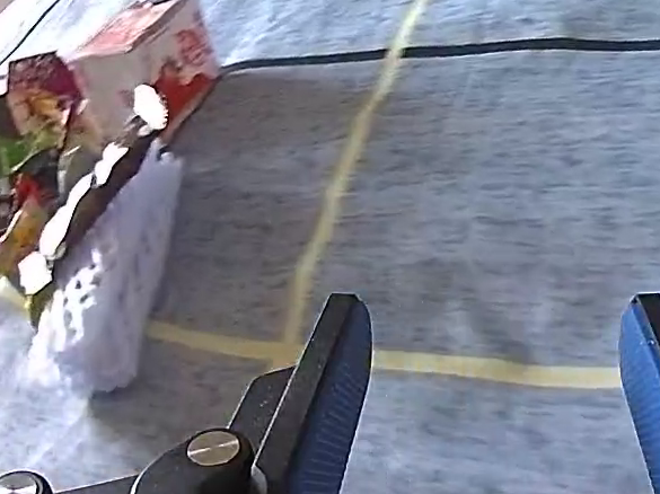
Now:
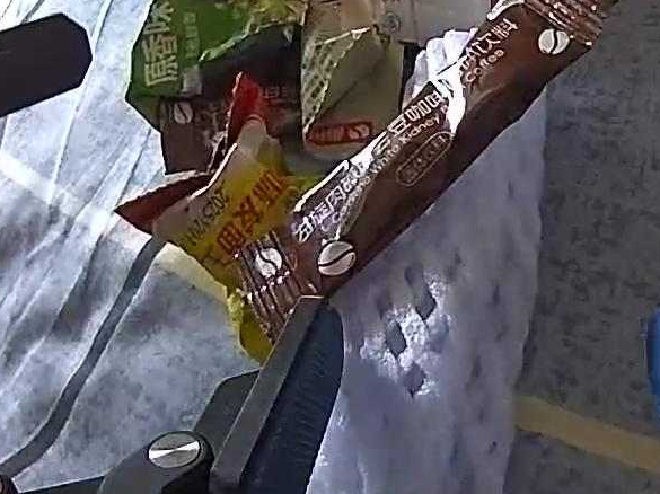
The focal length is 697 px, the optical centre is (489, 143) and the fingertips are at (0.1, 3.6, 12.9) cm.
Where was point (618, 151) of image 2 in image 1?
[221, 192]
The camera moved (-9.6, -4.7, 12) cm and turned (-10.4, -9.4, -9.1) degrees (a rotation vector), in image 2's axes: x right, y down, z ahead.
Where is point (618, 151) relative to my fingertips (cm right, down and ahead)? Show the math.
Same point in image 1: (221, 192)
Lens distortion: too large to triangulate
Depth ≈ 17.0 cm
Right of the camera = (x - centre x) × depth / focal length = (618 - 489) × 17.0 / 697 = 3.1 cm
Down from the camera = (y - centre y) × depth / focal length = (151 - 143) × 17.0 / 697 = 0.2 cm
From the fingertips = (right, down, depth) - fingertips = (3.1, 0.2, 17.0) - (0.1, 3.6, 12.9) = (3.0, -3.4, 4.1) cm
Would closing now pinch that exact spot? no
